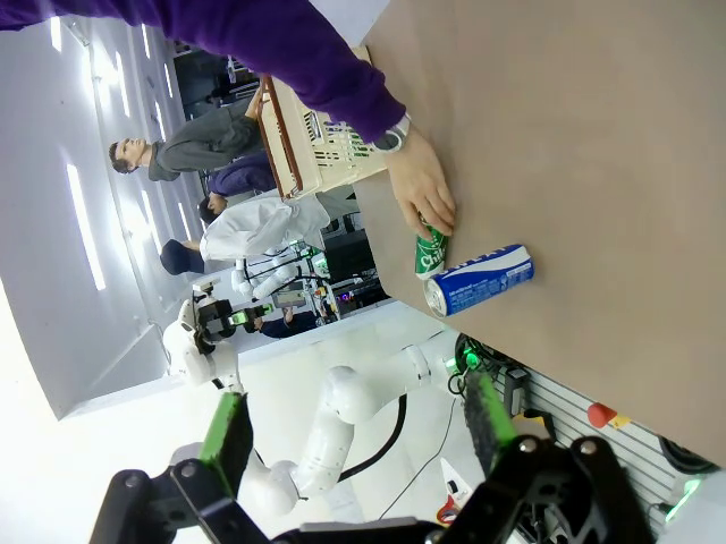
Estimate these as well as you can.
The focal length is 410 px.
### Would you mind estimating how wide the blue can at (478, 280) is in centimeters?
5.0 cm

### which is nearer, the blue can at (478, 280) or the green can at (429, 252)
the blue can

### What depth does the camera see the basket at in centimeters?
71.5 cm

